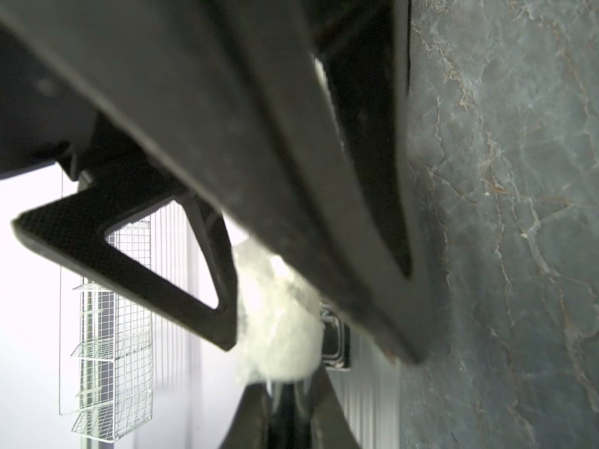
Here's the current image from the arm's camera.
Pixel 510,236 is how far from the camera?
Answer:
181 mm.
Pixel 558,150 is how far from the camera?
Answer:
158 mm.
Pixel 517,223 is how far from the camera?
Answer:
177 mm.
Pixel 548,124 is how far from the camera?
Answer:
162 mm.
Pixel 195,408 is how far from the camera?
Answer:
596 mm.
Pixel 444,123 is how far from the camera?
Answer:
218 mm.
